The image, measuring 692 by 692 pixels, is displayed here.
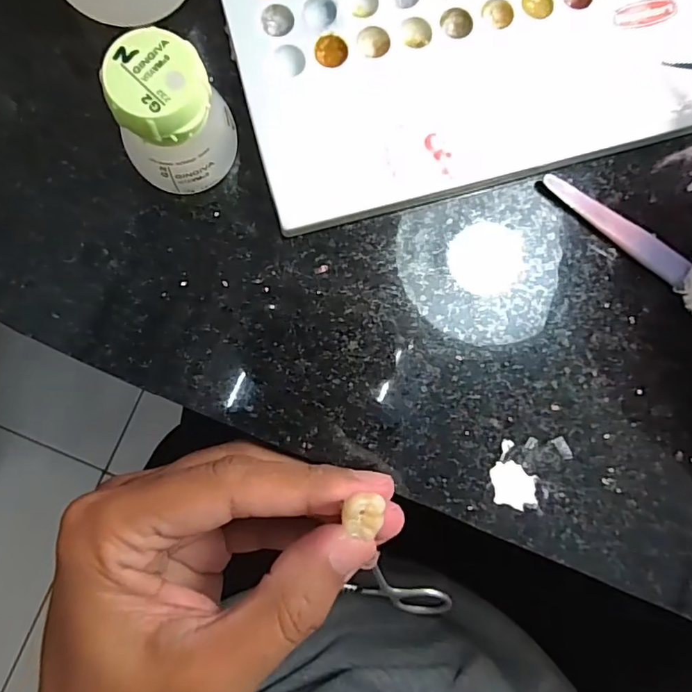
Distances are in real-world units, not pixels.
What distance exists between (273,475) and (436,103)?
0.398 feet

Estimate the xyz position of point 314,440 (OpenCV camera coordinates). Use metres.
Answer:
(-0.010, 0.029, 0.162)

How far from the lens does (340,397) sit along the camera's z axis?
16.3 centimetres

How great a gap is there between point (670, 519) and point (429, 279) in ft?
0.354

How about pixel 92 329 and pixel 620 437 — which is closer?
pixel 92 329

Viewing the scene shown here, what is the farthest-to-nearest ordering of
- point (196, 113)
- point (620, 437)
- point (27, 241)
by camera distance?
point (620, 437) → point (27, 241) → point (196, 113)

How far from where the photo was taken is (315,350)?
0.162 meters

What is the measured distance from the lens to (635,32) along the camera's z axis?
164 millimetres

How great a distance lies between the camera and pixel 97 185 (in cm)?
15.4

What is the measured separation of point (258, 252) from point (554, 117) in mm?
103

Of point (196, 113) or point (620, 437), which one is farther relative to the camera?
point (620, 437)

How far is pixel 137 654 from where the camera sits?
0.461 feet

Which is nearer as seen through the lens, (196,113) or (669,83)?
(196,113)

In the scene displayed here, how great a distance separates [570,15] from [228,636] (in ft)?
0.696

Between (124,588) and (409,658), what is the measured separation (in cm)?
28.4

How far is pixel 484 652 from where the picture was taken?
15.49 inches

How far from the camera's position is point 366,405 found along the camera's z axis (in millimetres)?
164

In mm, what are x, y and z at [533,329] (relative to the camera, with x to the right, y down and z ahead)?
(60, -6, 170)

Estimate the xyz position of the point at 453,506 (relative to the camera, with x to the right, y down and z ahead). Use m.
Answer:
(0.033, 0.049, 0.167)

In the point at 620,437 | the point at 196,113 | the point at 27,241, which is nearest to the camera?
the point at 196,113

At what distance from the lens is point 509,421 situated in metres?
0.169

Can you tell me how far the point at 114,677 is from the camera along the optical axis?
138 millimetres
